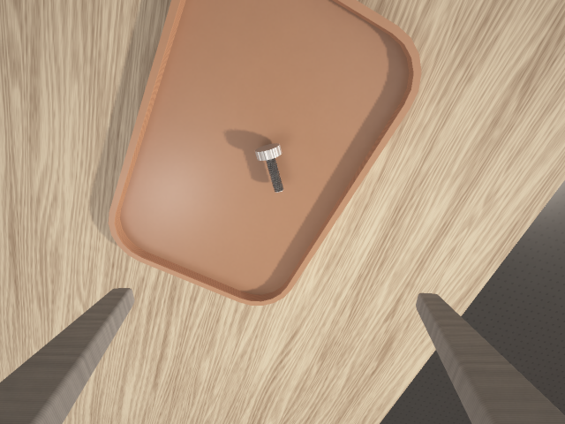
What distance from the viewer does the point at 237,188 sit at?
10.43 inches

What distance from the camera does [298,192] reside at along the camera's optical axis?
0.867 feet

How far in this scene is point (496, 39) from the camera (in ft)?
0.706

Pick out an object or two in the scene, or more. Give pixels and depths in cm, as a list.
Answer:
- tray (244, 103): 23.6 cm
- bolt (269, 156): 23.3 cm

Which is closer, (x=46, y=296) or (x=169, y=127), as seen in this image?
(x=169, y=127)

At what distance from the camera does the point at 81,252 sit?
11.86 inches

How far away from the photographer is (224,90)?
0.763ft

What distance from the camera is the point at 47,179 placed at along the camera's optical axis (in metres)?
0.271

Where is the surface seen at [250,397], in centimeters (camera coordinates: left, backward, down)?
(3.8, -38.2, 21.9)

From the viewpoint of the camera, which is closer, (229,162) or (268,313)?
(229,162)

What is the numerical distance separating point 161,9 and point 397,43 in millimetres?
159

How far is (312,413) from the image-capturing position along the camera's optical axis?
15.38 inches

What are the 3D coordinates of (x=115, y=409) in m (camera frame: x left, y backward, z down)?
(0.207, -0.401, 0.244)

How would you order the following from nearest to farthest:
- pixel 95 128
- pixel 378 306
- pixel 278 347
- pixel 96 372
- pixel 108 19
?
pixel 108 19
pixel 95 128
pixel 378 306
pixel 278 347
pixel 96 372

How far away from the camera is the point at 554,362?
1.215 metres

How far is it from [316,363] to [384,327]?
0.086 meters

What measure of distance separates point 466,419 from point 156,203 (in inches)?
65.70

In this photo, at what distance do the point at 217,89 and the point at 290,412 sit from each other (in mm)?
370
